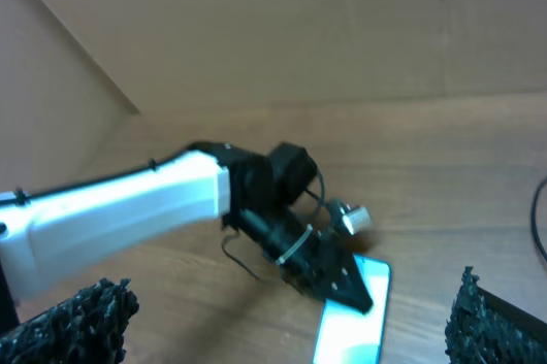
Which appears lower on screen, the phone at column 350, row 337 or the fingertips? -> the phone at column 350, row 337
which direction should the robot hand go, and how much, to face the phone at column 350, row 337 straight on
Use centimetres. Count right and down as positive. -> +7.1, +29.1
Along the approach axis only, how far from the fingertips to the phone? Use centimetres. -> 22.9
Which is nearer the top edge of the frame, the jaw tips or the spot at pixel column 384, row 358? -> the jaw tips
